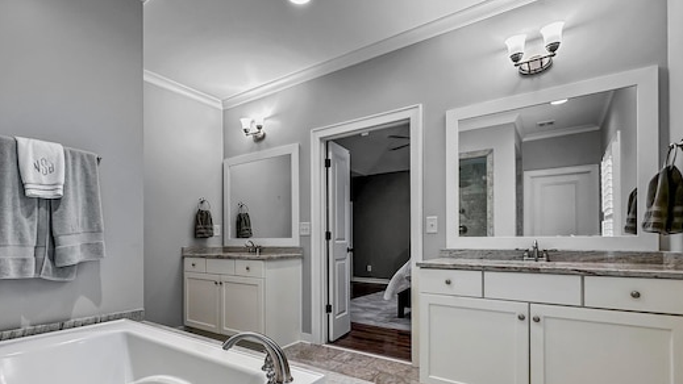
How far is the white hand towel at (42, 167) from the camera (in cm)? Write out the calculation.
Endpoints: (38, 139), (39, 198)
True size ≈ 27.7 cm
Size in the image = √((39 - 38)² + (198 - 139)²) = 59 px
Focal length ≈ 360 px
Distance = focal length × true size / size in the image = 360 × 27.7 / 59 = 169.0 cm
